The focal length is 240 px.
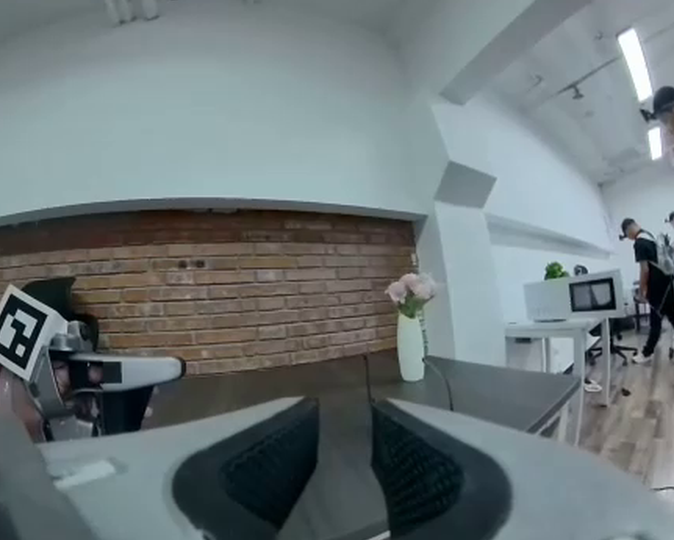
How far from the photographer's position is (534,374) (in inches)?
18.56

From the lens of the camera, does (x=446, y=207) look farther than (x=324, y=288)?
Yes

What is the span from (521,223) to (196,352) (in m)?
2.247

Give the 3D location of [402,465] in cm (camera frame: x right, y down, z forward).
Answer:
(2.8, 8.4, 8.1)

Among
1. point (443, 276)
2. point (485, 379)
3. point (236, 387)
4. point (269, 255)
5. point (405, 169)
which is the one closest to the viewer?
point (485, 379)

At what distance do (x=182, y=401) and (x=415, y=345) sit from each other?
2.218 ft

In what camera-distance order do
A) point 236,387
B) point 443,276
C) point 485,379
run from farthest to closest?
point 443,276 > point 236,387 > point 485,379

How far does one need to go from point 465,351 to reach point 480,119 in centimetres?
196.8

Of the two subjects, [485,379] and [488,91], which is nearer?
[485,379]

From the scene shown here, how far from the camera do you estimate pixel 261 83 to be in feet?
3.353

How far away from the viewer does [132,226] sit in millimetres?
824

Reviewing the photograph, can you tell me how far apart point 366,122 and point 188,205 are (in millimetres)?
1004

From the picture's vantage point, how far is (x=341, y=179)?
1.057m

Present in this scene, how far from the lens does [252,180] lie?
2.985ft

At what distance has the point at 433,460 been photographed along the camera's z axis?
6.5 cm

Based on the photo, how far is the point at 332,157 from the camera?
1.066 m

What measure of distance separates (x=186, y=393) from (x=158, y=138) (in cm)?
100.4

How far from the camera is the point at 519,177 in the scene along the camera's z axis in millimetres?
1721

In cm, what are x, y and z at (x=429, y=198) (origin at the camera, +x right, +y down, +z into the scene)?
(48.6, -38.4, 117.4)

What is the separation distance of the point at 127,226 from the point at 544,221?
297.9 cm

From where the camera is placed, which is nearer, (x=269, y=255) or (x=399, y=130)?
(x=269, y=255)

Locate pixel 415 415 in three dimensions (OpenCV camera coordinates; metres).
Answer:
(0.033, 0.062, 0.087)

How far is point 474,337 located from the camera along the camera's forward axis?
3.514ft
